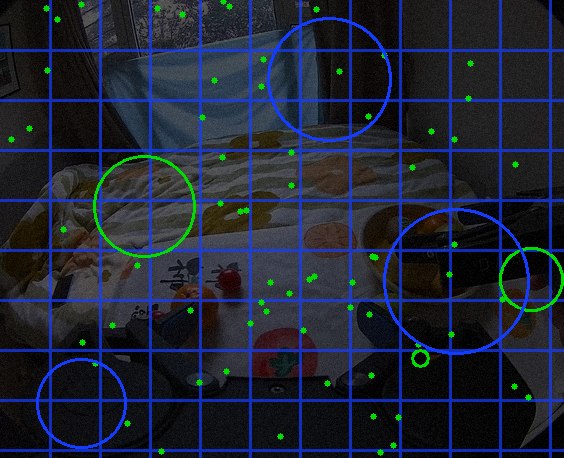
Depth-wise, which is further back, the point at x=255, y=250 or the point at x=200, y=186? point at x=200, y=186
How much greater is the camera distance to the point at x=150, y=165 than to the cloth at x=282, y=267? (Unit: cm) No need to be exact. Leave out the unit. 75
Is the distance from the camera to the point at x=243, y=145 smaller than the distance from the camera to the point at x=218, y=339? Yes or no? no
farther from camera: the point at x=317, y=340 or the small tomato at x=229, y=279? small tomato at x=229, y=279
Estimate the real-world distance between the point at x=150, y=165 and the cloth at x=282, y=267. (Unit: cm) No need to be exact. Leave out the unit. 106
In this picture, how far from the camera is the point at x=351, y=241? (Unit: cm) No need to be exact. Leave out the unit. 40
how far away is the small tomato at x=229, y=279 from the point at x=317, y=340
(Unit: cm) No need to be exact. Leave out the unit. 14
